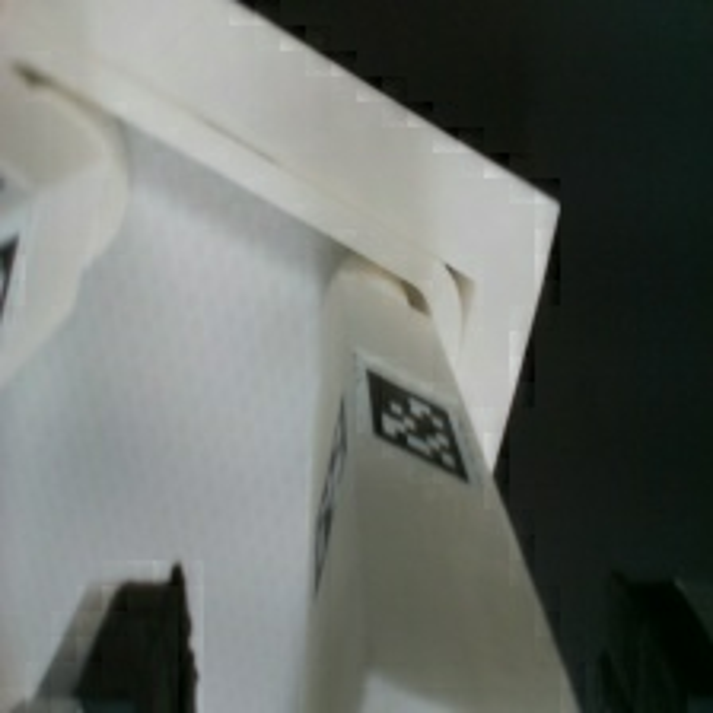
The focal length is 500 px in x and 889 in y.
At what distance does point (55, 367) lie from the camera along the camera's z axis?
0.606ft

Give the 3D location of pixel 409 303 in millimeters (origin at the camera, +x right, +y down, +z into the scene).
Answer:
(16, -9, 164)

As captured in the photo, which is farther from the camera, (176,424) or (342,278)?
(176,424)

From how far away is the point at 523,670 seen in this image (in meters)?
0.067

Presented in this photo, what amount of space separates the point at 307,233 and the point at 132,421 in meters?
0.078

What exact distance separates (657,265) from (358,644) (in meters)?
0.176

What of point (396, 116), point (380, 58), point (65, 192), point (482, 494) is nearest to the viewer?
point (482, 494)

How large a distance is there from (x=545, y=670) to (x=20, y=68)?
15.8 centimetres

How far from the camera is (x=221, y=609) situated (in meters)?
0.207

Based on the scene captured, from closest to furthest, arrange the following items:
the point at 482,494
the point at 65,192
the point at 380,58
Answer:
the point at 482,494 → the point at 65,192 → the point at 380,58

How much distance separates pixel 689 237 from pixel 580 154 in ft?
0.158

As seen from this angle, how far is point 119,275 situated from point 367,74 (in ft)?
0.317

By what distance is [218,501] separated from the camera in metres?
0.198

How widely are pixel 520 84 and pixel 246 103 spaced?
0.313ft

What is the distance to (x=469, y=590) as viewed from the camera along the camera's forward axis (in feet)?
0.245

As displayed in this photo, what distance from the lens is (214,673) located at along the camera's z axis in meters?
0.212

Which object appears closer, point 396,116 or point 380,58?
point 396,116

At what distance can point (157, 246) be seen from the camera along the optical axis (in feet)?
0.587

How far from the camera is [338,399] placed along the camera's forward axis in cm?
11.7

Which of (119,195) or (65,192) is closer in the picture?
(65,192)

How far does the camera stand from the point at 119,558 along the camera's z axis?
0.200 metres

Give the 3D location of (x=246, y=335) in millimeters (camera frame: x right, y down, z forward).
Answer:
(-43, -3, 187)

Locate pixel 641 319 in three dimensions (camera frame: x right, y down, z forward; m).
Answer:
(0.109, -0.007, 0.196)
